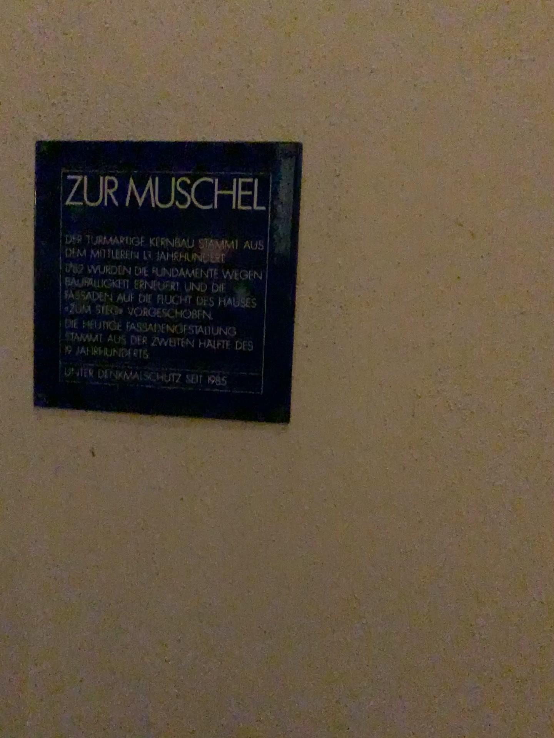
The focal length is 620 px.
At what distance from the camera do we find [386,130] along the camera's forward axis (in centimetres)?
59

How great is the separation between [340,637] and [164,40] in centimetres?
63

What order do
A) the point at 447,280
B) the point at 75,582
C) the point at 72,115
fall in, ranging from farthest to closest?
the point at 75,582
the point at 72,115
the point at 447,280

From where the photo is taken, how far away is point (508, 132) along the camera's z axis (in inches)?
22.6

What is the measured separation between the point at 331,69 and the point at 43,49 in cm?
30

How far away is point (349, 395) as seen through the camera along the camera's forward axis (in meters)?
0.62

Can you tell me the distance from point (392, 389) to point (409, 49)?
325 mm

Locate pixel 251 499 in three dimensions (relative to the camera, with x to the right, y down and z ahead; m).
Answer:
(-0.03, 0.14, 0.64)

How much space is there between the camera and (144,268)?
2.09 feet

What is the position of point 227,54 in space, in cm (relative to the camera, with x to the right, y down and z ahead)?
(-5, -30, 61)

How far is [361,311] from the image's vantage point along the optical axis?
610 millimetres

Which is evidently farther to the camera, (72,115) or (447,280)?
(72,115)

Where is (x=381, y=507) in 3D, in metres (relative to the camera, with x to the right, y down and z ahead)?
(0.11, 0.15, 0.62)

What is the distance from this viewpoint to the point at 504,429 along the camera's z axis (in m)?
0.60

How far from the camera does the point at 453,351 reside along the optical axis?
598 millimetres

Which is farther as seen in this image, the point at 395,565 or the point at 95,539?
the point at 95,539

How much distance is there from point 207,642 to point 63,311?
387 millimetres

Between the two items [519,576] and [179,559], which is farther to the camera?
[179,559]

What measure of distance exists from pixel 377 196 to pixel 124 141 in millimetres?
265

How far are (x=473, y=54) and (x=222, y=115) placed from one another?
25 centimetres

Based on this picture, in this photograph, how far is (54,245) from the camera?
25.5 inches

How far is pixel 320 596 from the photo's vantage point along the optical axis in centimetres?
64

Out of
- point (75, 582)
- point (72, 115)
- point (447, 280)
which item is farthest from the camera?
point (75, 582)
